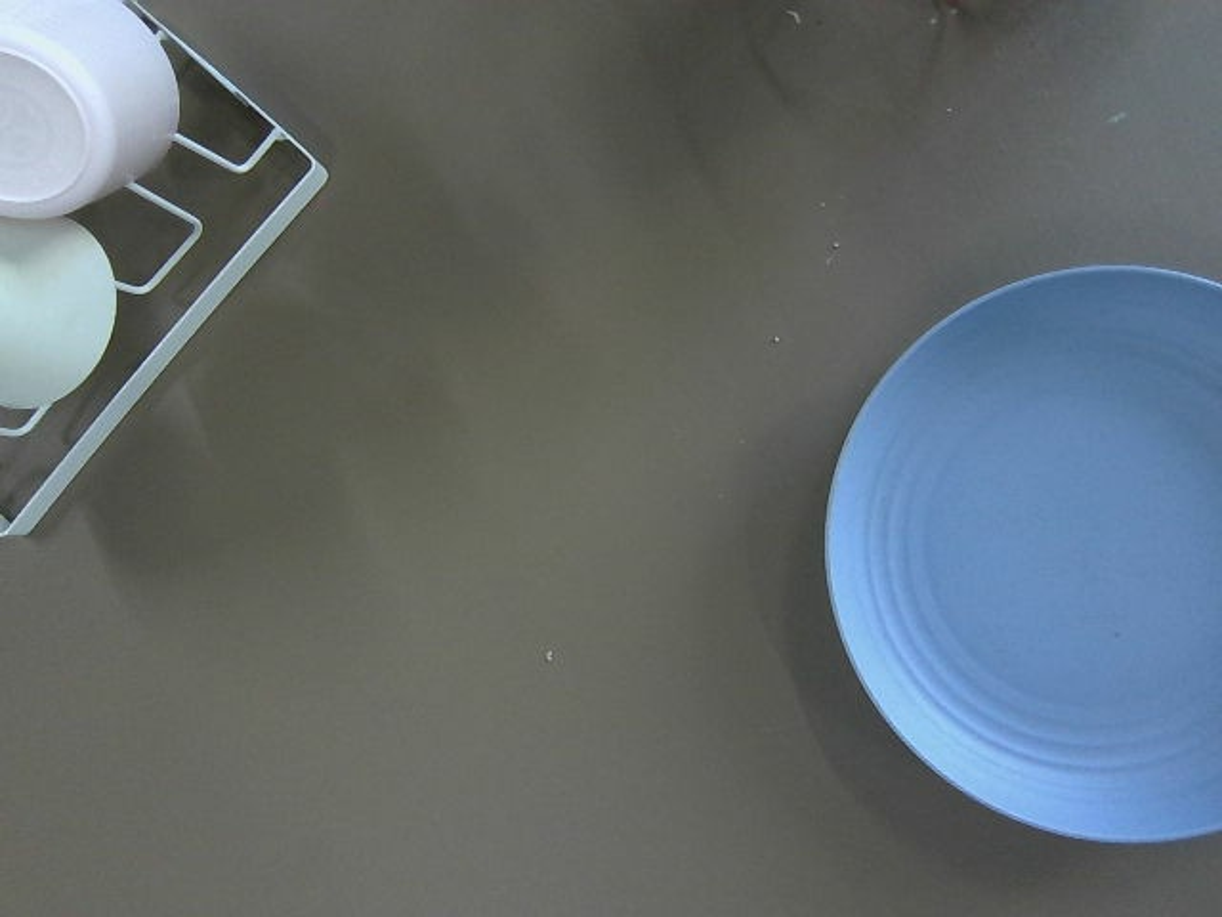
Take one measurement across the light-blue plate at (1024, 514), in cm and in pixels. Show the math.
Actual span ≈ 21.4 cm
Opposite edges: (1024, 281), (1024, 820)
Span in the image = 820 - 281 = 539 px
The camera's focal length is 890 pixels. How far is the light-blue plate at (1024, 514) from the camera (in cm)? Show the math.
Distance = focal length × actual span / span in the image = 890 × 21.4 / 539 = 35.3 cm
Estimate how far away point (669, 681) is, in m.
0.39
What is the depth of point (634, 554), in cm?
39.3
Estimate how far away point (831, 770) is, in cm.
38.0
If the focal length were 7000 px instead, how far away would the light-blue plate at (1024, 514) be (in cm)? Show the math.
Distance = focal length × actual span / span in the image = 7000 × 21.4 / 539 = 277.9 cm
